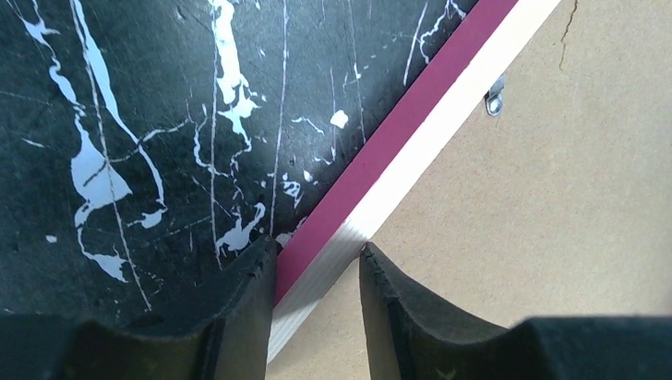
The range from the camera to the point at [174, 247] is 133 mm.
The range from the camera to the point at [166, 96] is 116 mm.
The range from the camera to the point at [2, 189] is 106 mm.
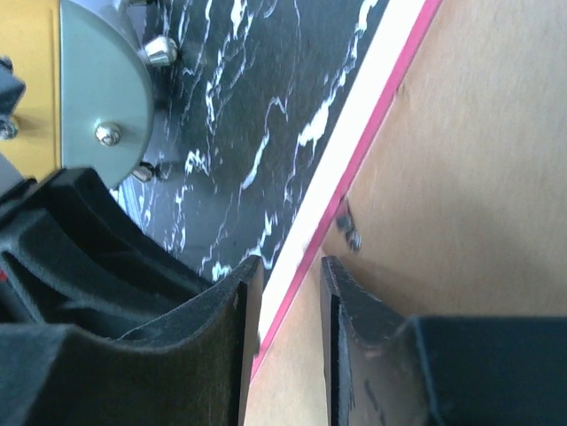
The range from the camera to the point at [272, 365] is 204 mm.
The range from the camera to the point at [32, 139] is 355 mm.
The range from the camera to the point at [537, 254] is 91 mm.
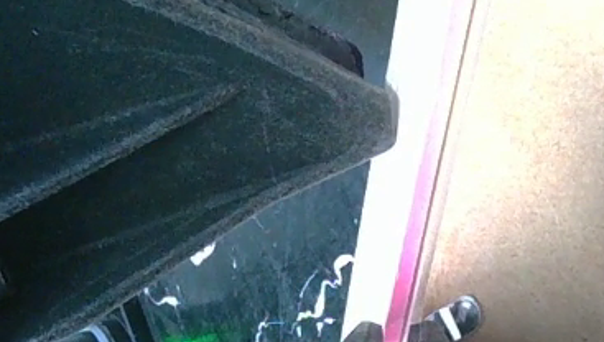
The range from the camera to the point at [38, 293] is 117 mm.
The range from the camera to the point at [305, 298] is 224 mm.
The range from the camera to the point at [204, 134] is 120 mm.
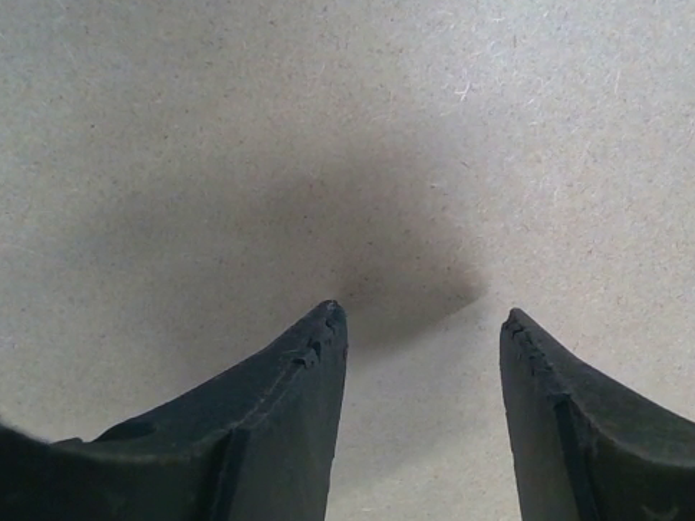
The range from the camera to the point at [217, 26] is 121 mm.
The range from the camera to the point at [236, 520] is 68 mm.
The range from the camera to the point at [95, 365] is 154 mm.
